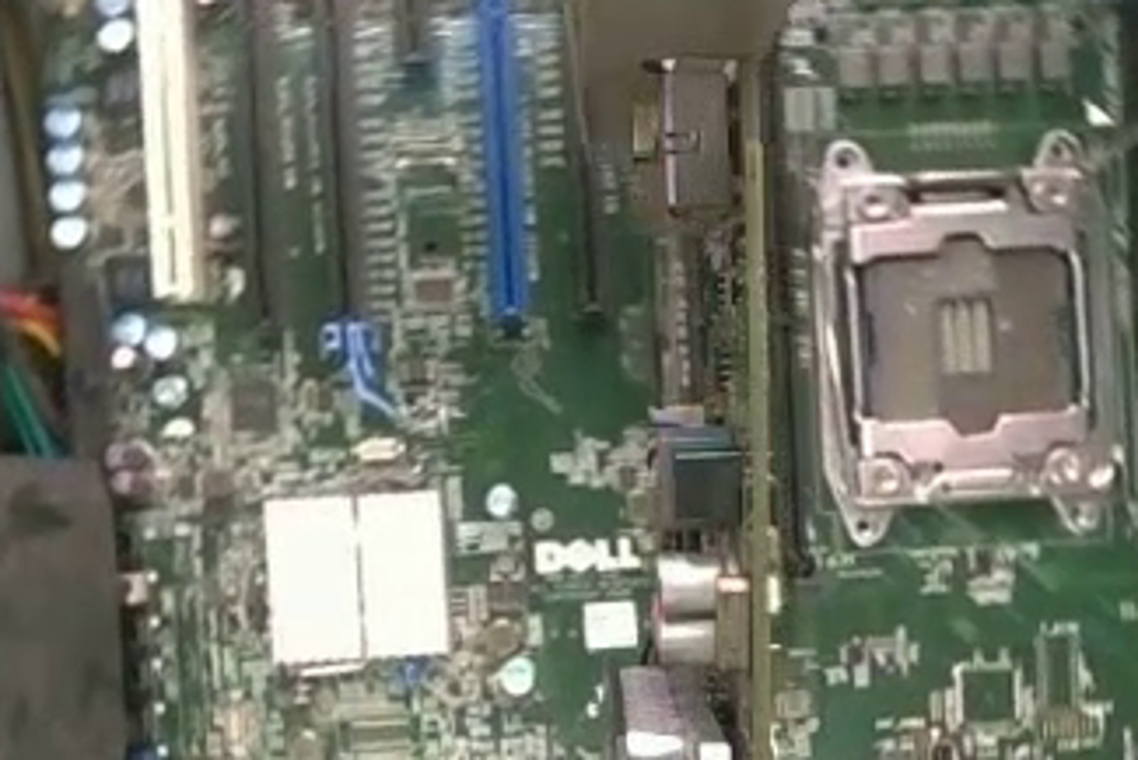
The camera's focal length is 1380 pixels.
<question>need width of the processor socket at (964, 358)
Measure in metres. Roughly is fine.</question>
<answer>0.08</answer>
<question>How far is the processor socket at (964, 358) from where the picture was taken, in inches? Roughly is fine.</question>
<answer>14</answer>
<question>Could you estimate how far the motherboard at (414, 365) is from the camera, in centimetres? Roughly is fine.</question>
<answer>35</answer>
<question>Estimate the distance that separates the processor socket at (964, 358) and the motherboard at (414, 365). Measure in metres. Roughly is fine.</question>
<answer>0.14</answer>
